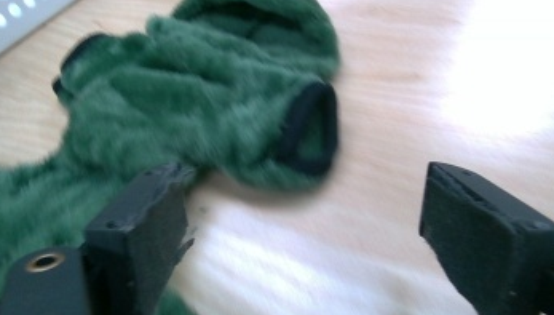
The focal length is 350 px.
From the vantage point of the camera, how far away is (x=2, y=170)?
7.80 inches

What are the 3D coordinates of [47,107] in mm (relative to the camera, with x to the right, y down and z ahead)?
(-159, -34, 238)

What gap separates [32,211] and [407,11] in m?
0.26

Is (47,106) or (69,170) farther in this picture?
(47,106)

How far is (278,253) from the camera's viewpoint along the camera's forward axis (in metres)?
0.15

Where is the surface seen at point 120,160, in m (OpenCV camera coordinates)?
(-0.076, 0.002, 0.168)

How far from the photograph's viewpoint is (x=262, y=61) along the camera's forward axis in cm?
19.4

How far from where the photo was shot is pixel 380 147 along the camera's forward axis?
0.563 ft

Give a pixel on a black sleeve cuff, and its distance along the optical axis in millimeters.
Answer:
(313,130), 171 millimeters

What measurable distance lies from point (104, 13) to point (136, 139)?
203mm

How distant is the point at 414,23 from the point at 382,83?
0.208 ft

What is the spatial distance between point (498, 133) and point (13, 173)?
0.25 metres

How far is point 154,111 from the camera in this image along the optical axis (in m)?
0.18

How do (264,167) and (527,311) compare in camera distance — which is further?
(264,167)

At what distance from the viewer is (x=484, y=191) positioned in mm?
80

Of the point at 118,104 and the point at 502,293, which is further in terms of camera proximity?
the point at 118,104

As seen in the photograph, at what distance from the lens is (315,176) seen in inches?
6.32

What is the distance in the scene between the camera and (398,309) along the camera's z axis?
12.5 cm
